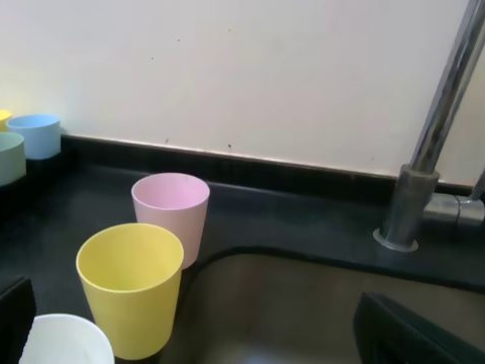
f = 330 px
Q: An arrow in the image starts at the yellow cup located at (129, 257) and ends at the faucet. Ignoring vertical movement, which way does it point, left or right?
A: right
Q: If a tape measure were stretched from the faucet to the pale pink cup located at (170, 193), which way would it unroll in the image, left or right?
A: left
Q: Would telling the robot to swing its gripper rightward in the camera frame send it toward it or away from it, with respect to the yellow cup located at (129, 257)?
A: away from it
